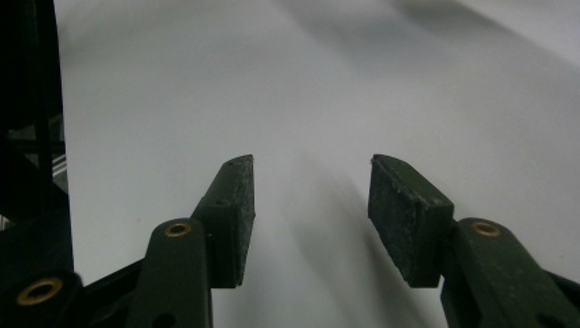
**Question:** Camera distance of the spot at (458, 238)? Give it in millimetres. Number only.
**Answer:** 63

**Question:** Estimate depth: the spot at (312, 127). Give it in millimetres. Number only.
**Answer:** 149

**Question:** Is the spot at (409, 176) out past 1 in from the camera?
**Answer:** Yes

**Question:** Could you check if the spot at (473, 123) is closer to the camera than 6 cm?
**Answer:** No

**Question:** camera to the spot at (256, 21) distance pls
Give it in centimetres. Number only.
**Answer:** 20.7

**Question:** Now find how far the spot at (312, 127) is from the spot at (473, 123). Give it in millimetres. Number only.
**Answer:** 72

